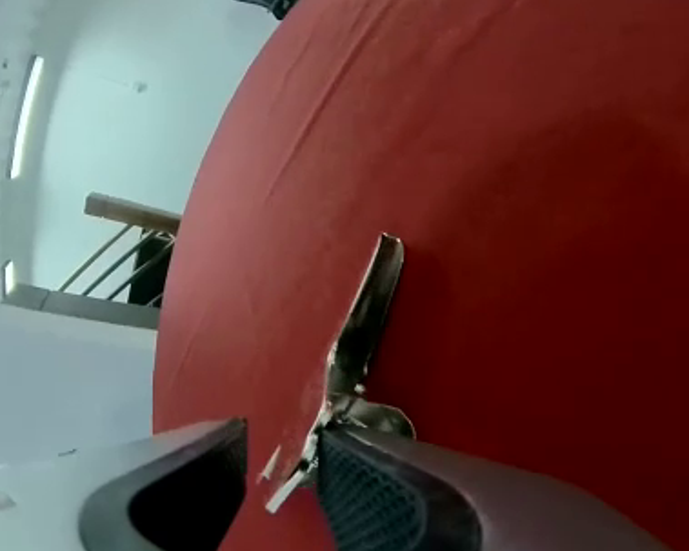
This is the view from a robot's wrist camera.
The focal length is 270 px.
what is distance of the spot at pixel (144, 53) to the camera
190.3 centimeters
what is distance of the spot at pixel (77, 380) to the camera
60.1 centimeters
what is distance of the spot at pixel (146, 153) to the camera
242.4 centimeters
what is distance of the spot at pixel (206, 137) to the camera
272.8 centimeters
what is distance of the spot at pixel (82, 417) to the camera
61.4 centimeters
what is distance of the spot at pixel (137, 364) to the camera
72.7 centimeters
